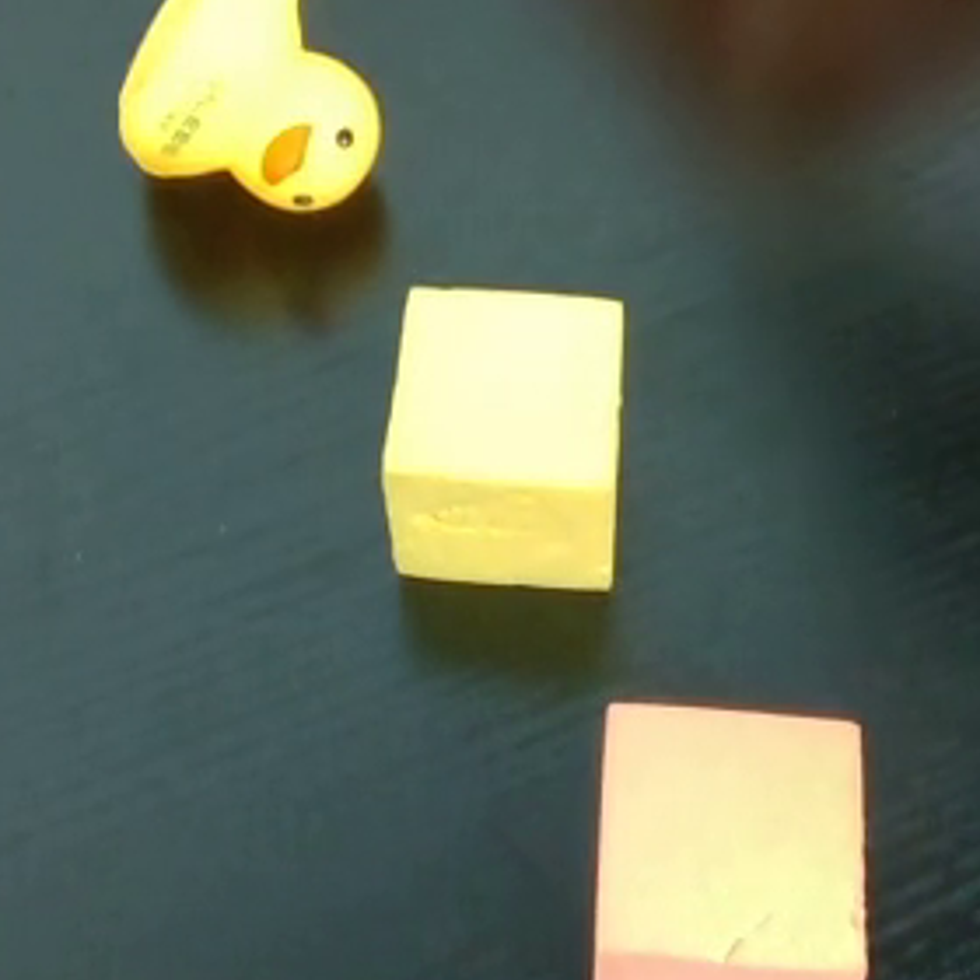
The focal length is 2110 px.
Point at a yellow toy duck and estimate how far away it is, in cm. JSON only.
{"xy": [250, 82], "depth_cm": 39.7}
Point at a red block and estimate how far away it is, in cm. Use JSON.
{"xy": [736, 880], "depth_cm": 29.9}
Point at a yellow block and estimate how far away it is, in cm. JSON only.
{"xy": [502, 439], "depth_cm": 34.5}
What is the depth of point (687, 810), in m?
0.305
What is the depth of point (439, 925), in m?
0.334
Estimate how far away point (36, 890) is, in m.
0.341
